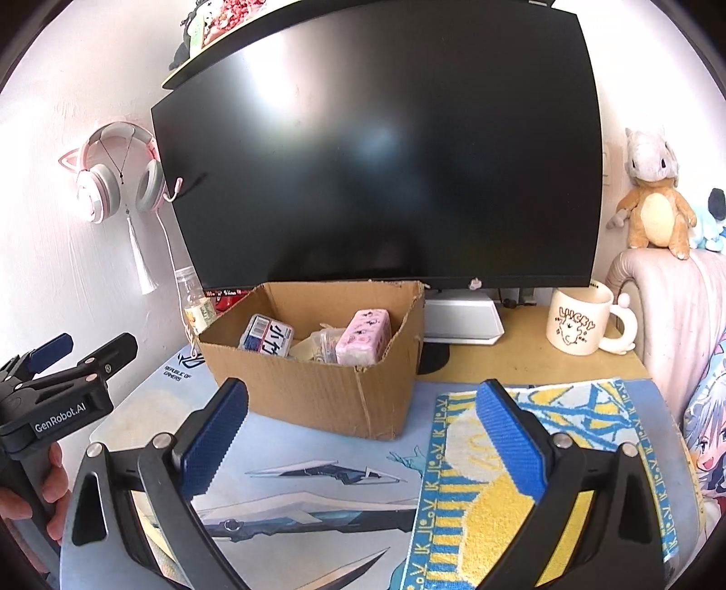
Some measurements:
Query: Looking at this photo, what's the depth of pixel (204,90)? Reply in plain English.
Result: Pixel (204,90) sits 25.4 cm from the camera.
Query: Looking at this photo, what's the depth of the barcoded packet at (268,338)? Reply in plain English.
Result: The barcoded packet at (268,338) sits 30.9 cm from the camera.
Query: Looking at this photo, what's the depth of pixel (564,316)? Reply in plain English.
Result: Pixel (564,316) sits 30.1 cm from the camera.
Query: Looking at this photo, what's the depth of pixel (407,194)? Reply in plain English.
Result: Pixel (407,194) sits 29.1 cm from the camera.
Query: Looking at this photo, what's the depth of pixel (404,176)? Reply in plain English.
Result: Pixel (404,176) sits 28.1 cm from the camera.
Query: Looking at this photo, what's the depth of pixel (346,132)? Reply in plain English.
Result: Pixel (346,132) sits 26.6 cm from the camera.
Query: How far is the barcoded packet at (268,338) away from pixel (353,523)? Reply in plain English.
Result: distance from the barcoded packet at (268,338) to pixel (353,523) is roughly 21.7 cm
